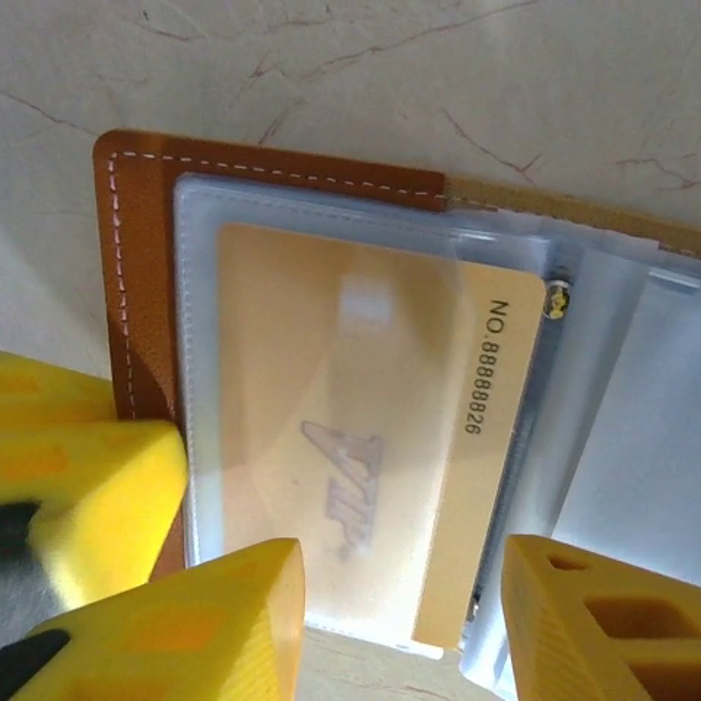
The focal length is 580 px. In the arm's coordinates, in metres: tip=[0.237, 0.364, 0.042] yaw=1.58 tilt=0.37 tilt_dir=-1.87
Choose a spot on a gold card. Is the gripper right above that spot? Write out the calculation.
Gold card: at (371, 437)
Where the gripper would land: (432, 510)
Error right in the image ≈ -0.011 m
Error up in the image ≈ 0.015 m
Image right, in the arm's axes = (cos(yaw), sin(yaw)) = (cos(1.58), sin(1.58)) = (-0.009, 1.000)
Image up, in the arm's axes = (-sin(yaw), cos(yaw)) = (-1.000, -0.009)
Move = error right × image right + error up × image up = -0.011 × (-0.009, 1.000) + 0.015 × (-1.000, -0.009) = (-0.015, -0.011) m
New position = tip + move = (0.237, 0.364) + (-0.015, -0.011) = (0.222, 0.353) m
Length of the move = √((-0.015)² + (-0.011)²) = 0.019 m
Lined up (within 0.02 m)? 0.019 < 0.02, so yes
